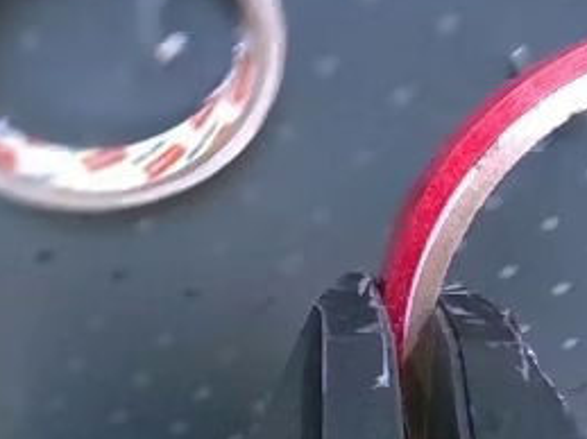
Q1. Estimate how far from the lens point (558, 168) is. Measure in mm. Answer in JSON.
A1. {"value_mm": 288}

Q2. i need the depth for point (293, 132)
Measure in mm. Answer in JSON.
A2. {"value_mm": 267}

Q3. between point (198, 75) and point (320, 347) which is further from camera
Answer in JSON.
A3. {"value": "point (198, 75)"}

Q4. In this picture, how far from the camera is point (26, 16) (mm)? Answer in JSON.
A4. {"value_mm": 228}

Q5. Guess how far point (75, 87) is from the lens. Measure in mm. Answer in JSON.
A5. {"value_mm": 244}

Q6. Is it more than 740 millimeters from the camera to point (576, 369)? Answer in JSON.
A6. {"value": false}

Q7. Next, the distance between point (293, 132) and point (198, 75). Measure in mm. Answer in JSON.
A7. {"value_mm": 35}

